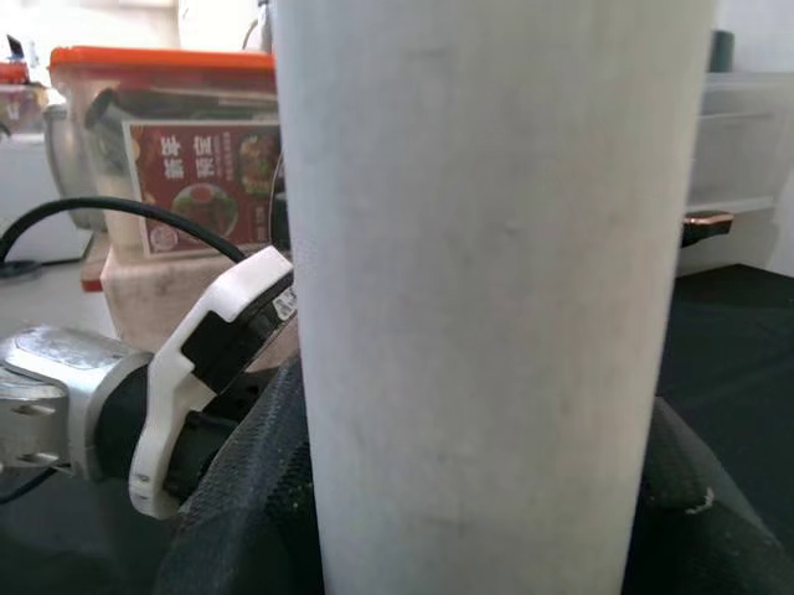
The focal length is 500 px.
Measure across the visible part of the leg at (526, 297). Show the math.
Physical span ≈ 4.4 cm
Endpoints: (298, 297), (670, 297)
Span in the image = 670 - 298 = 372 px
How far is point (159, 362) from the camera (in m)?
0.180
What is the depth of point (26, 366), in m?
0.211
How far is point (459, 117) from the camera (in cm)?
4.9
